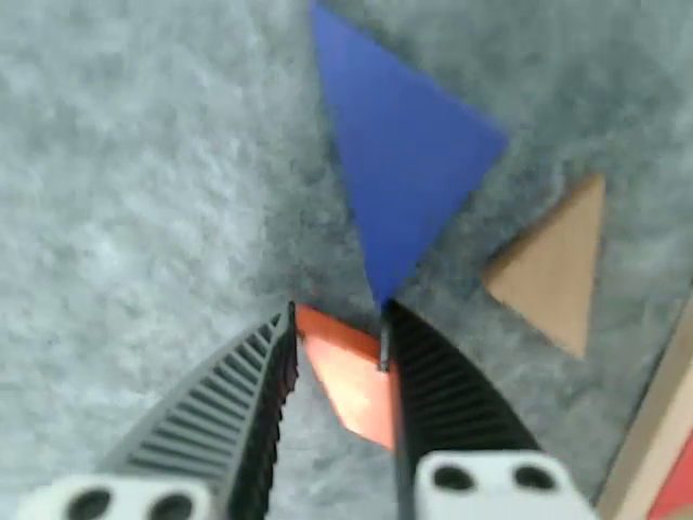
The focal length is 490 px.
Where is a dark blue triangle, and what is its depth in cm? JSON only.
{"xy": [407, 184], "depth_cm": 10.1}
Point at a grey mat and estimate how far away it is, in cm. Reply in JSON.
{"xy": [129, 164], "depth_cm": 10.3}
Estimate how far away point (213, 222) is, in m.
0.108
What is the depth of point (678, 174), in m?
0.107
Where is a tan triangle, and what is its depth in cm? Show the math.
Location: (551, 272)
Edge pixels: (497, 253), (595, 266)
Size in pixels = sqrt((595 - 497)^2 + (266 - 253)^2) = 99 px
Physical size: about 2.1 cm
Depth = focal length * physical size / size in pixels = 490 * 2.1 / 99 = 10.4 cm
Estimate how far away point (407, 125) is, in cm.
9.6
